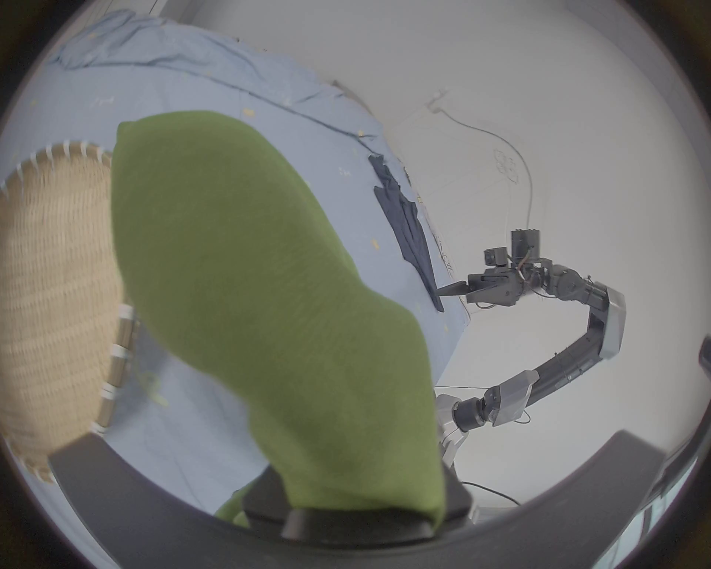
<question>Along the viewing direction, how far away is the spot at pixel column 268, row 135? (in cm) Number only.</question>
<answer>33.2</answer>
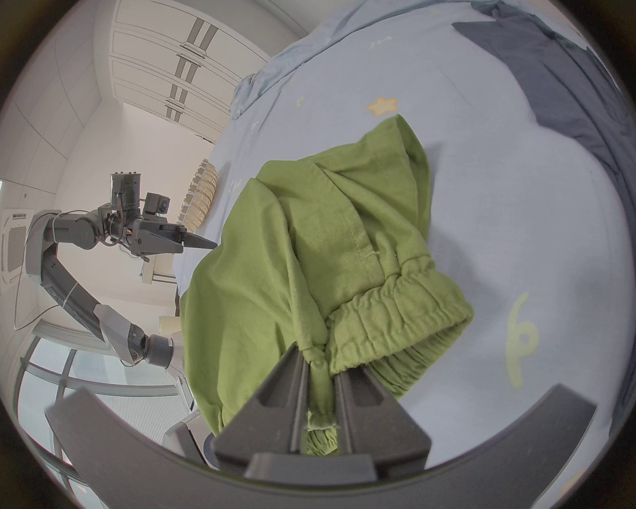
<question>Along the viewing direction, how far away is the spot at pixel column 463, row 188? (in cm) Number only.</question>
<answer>8.6</answer>
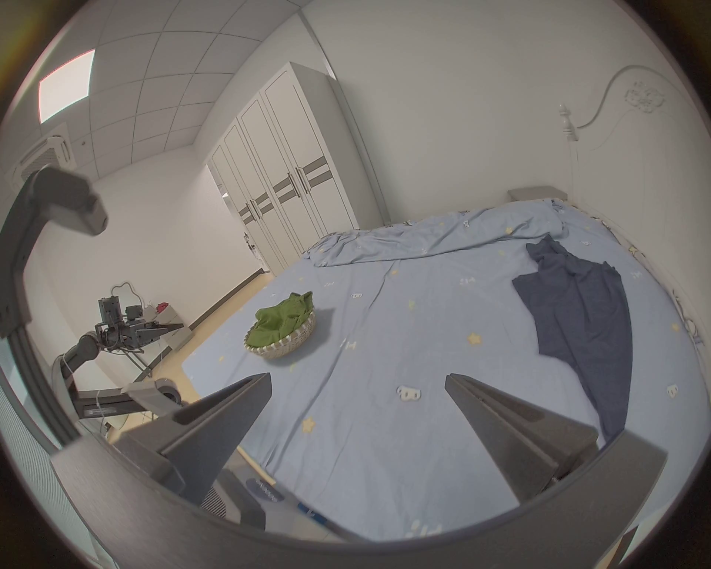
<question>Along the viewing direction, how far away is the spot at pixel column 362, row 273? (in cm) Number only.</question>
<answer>89.3</answer>
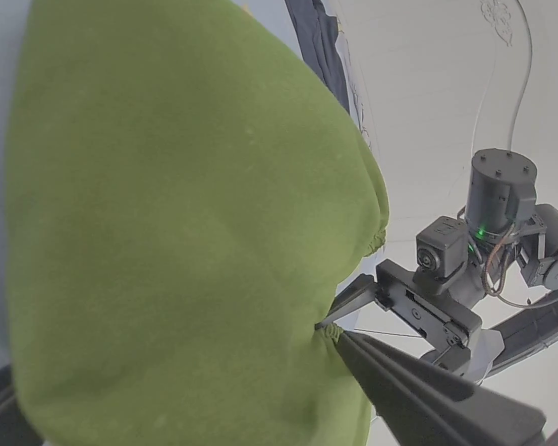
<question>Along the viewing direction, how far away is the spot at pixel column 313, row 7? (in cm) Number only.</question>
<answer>41.0</answer>
